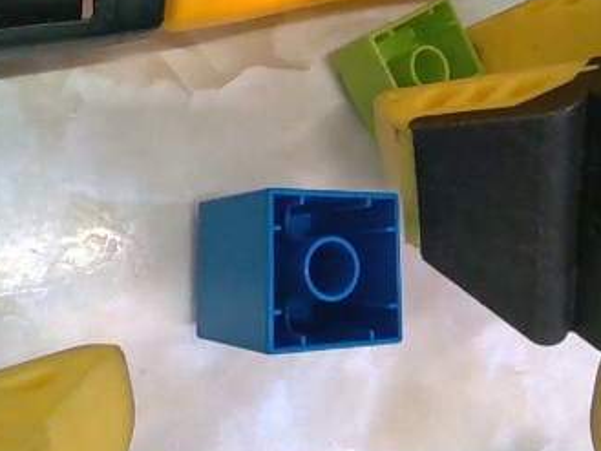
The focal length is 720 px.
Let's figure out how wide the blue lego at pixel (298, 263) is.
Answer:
about 3.2 cm
